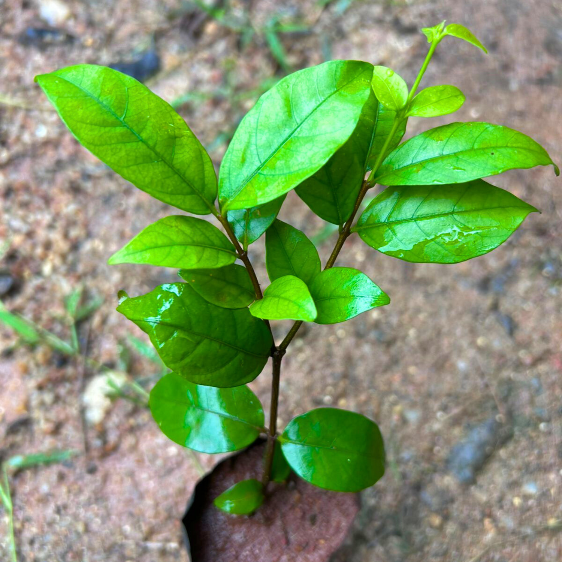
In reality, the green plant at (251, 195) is 0.16 m wide.
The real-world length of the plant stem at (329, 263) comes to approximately 0.17 m.
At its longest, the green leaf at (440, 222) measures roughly 0.06 m.
